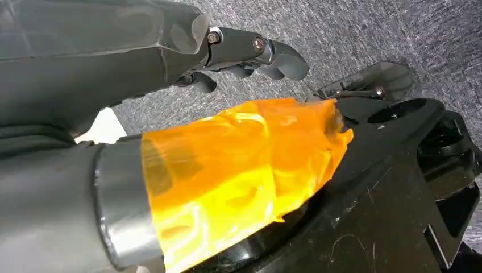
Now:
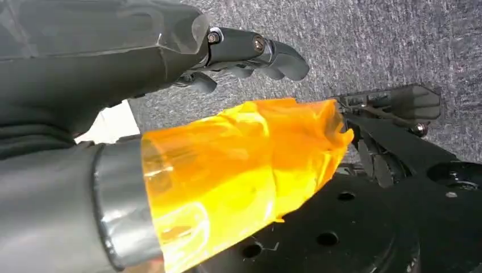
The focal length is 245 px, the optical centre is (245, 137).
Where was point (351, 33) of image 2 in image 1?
[311, 32]
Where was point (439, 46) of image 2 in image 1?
[390, 22]
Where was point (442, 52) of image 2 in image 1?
[395, 26]
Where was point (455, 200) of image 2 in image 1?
[382, 130]
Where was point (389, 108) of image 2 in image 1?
[364, 88]
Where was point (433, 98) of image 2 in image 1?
[401, 69]
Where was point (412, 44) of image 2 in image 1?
[367, 26]
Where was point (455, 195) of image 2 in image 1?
[383, 127]
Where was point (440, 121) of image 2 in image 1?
[416, 89]
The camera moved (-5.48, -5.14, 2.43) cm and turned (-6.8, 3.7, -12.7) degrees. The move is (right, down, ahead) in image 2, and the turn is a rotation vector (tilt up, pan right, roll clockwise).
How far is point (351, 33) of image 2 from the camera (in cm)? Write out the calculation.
In image 1: (311, 32)
Lens distortion: small
Corrected for the turn = (311, 32) rotated by (6.8, -3.7, 12.7) degrees = (323, 15)
Disparity in x = 323 − 351 = -28 px
Pixels from centre = 323 − 245 = 78 px
Depth = (focal length × move right − pixels from centre × move ahead) / disparity = (245 × (-5.48) − 78 × 2.43) / (-28) = (-1342.6 − 189.54) / (-28) = -1532.14 / (-28) = 54.7 cm
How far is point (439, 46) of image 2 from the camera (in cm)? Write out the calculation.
In image 1: (390, 22)
Lens distortion: small
Corrected for the turn = (390, 22) rotated by (6.8, -3.7, 12.7) degrees = (402, 25)
Disparity in x = 402 − 439 = -37 px
Pixels from centre = 402 − 245 = 157 px
Depth = (focal length × move right − pixels from centre × move ahead) / disparity = (245 × (-5.48) − 157 × 2.43) / (-37) = (-1342.6 − 381.51) / (-37) = -1724.11 / (-37) = 46.6 cm
